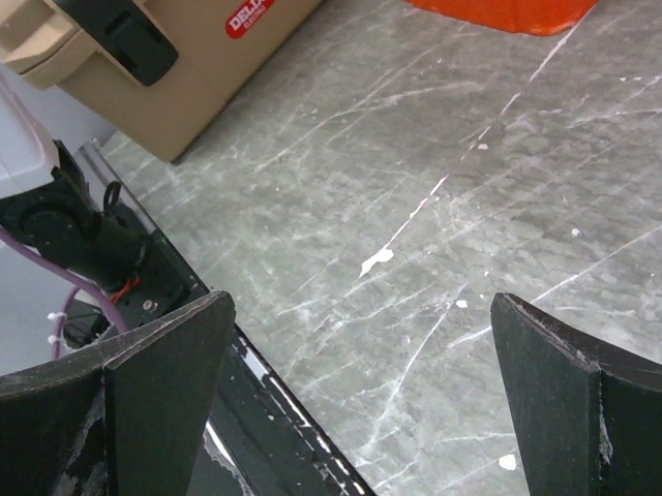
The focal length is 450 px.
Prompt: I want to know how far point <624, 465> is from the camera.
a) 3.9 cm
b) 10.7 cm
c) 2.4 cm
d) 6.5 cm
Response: d

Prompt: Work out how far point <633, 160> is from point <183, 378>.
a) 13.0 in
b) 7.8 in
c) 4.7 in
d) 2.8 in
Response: a

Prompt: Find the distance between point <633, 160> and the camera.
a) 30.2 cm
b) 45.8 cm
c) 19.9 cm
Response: a

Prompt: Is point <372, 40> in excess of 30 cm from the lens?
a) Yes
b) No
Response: a

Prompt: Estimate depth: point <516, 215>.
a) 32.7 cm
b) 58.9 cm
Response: a

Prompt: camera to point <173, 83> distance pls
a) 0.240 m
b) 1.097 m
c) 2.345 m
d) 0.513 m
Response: d

